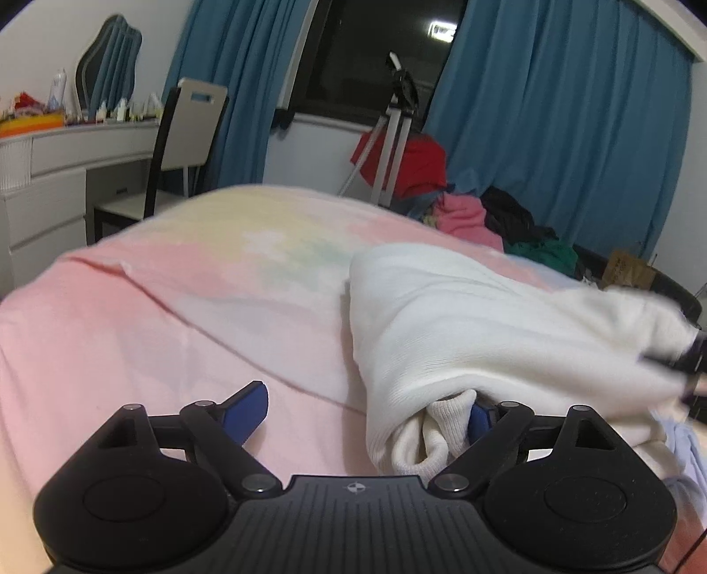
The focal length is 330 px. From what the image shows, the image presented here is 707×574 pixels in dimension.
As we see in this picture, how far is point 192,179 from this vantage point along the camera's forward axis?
1.58 m

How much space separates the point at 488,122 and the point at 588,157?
62.0 cm

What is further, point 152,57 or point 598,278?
point 598,278

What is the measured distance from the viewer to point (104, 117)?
3.226 feet

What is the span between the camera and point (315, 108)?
5.173 feet

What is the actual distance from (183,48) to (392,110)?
54.21 inches

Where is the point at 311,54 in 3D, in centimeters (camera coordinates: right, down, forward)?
(-23.1, -139.4, 144.9)

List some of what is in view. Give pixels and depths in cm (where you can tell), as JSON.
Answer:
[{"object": "tripod", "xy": [393, 133], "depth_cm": 106.5}, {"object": "white dresser", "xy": [58, 168]}, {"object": "white knit garment", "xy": [464, 318]}, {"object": "pastel bedspread", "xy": [177, 287]}, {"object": "chair", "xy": [186, 137], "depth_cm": 104.6}]

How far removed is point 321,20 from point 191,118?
41.22 inches

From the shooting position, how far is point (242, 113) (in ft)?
4.84

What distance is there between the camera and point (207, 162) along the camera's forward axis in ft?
4.21

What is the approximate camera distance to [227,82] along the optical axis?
4.683ft

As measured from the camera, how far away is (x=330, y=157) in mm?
1647

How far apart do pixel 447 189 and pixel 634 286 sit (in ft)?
3.67

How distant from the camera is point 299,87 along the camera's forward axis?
60.56 inches

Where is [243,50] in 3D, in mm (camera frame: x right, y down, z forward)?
(-590, -1369, 1321)

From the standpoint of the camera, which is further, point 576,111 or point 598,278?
point 598,278

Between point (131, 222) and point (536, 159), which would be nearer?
point (131, 222)
